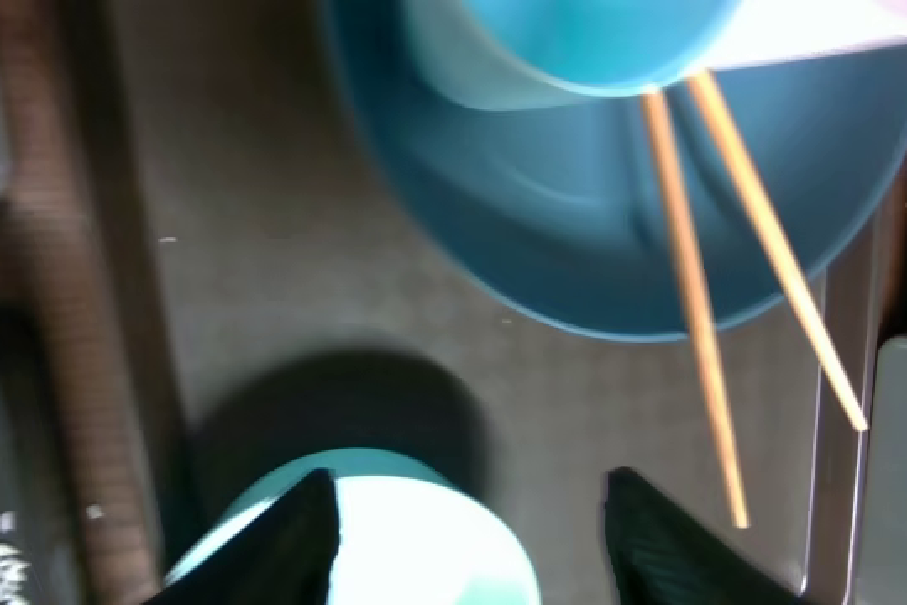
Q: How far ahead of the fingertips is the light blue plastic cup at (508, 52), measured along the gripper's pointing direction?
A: Roughly 4.4 cm ahead of the tips.
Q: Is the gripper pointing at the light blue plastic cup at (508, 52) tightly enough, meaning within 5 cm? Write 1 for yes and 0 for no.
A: 0
